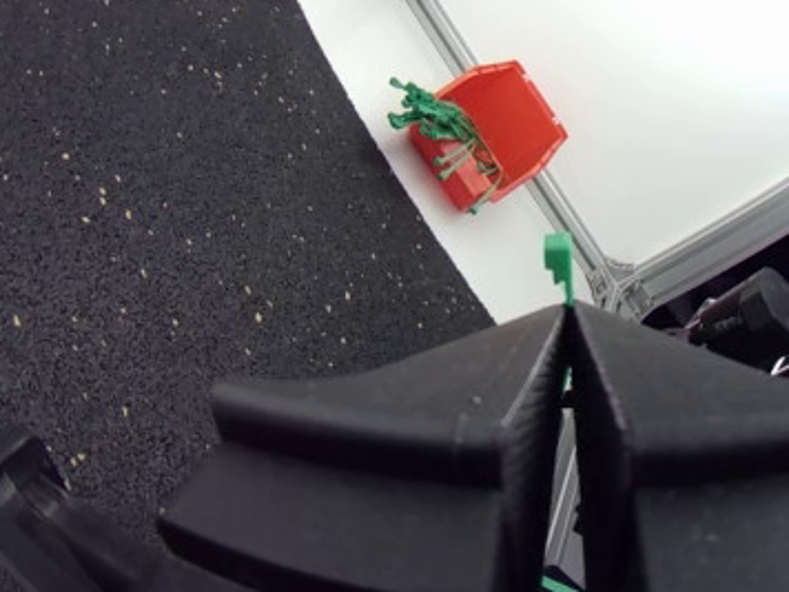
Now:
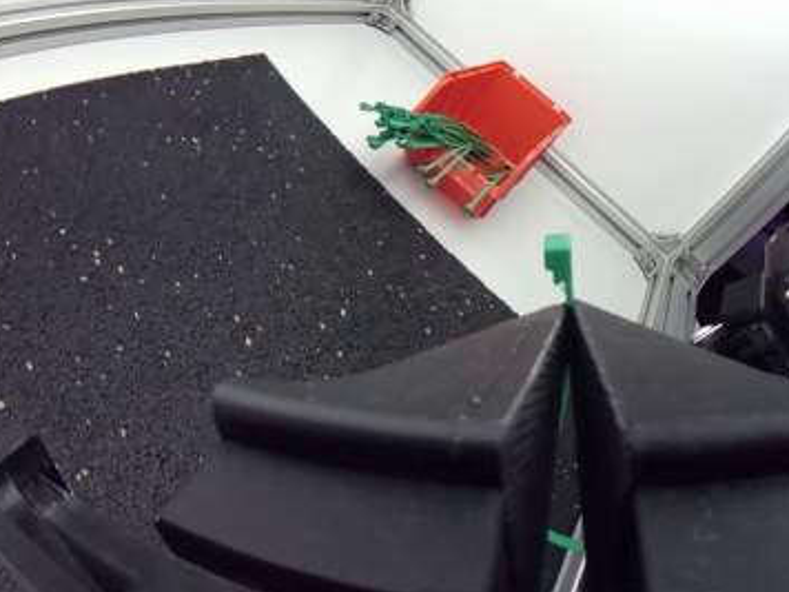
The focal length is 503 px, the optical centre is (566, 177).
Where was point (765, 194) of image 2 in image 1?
[726, 247]
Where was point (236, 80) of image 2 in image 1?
[263, 15]
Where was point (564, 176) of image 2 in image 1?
[543, 188]
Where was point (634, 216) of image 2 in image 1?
[596, 239]
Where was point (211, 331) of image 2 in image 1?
[221, 301]
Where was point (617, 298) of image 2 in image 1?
hidden
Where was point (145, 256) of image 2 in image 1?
[156, 202]
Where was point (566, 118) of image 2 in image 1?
[562, 133]
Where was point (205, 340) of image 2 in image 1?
[214, 311]
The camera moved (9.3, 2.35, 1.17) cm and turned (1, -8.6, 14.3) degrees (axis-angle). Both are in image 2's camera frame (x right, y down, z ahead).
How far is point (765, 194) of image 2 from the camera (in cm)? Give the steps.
Same point in image 1: (726, 247)
Lens distortion: too large to triangulate
Depth by eye: about 76.9 cm
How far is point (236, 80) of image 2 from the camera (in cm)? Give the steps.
Same point in image 1: (263, 15)
Lens distortion: too large to triangulate
Depth by eye: about 46.7 cm
